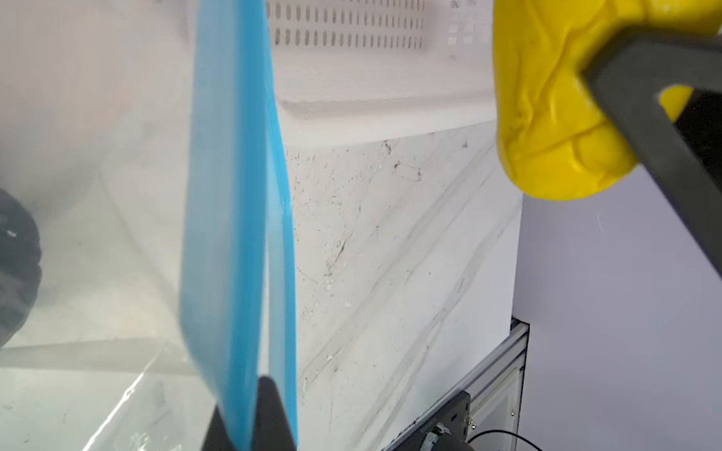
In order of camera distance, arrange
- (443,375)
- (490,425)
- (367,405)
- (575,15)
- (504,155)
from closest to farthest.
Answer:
(575,15)
(504,155)
(367,405)
(443,375)
(490,425)

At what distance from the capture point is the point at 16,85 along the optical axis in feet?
0.539

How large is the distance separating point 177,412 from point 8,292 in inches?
5.61

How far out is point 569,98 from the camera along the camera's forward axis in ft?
0.431

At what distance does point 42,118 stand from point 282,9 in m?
0.170

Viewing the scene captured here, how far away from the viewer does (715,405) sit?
73.4cm

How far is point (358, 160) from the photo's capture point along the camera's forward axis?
1.270 ft

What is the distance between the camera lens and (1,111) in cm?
16.2

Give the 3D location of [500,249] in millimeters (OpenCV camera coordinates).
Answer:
(182, 24, 684)

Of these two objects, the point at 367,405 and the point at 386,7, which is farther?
the point at 367,405

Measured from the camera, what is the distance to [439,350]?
0.593 meters

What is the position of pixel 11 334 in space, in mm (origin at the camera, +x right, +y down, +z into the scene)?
(-174, 53, 191)

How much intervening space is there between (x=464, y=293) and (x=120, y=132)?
19.40 inches

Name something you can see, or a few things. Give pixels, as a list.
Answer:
- light-blue zipper strip [225, 114]

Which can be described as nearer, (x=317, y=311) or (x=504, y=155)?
(x=504, y=155)

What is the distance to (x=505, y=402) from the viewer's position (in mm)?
828

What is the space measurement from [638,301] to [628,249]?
0.230ft

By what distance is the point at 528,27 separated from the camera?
126mm
